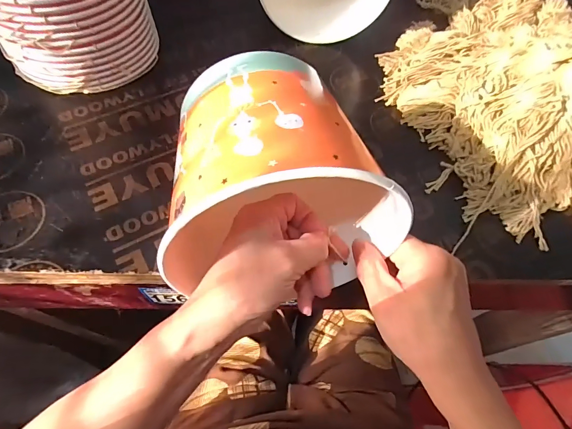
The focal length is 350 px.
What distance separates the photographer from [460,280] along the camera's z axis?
0.771 feet

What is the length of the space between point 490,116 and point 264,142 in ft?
0.992

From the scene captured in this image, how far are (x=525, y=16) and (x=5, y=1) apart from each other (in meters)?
0.576

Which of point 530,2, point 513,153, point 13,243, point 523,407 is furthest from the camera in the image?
point 523,407

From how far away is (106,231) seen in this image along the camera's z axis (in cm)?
31.6

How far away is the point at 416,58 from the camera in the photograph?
1.398 ft

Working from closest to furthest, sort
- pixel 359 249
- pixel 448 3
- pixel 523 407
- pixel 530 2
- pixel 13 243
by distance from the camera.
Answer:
pixel 359 249
pixel 13 243
pixel 530 2
pixel 448 3
pixel 523 407

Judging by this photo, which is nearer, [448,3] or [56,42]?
[56,42]

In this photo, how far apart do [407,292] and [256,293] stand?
0.100 metres

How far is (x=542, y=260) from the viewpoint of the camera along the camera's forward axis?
1.070ft

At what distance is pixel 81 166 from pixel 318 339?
420mm

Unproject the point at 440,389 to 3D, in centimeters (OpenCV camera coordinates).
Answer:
(10.0, 11.3, 22.3)

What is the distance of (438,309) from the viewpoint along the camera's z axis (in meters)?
0.222

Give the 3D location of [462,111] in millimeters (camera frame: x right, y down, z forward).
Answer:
(198, -115, 389)

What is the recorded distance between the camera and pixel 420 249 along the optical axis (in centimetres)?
24.1

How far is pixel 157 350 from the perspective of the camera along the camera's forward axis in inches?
8.80

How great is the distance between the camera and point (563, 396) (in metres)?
0.592

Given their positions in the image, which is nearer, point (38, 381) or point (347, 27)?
point (347, 27)

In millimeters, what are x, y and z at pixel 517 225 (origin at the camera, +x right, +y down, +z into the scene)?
(227, 11, 339)

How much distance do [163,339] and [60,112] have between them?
0.301m

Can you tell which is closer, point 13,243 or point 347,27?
point 13,243

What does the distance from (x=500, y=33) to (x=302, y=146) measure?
406mm

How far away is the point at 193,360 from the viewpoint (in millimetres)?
230
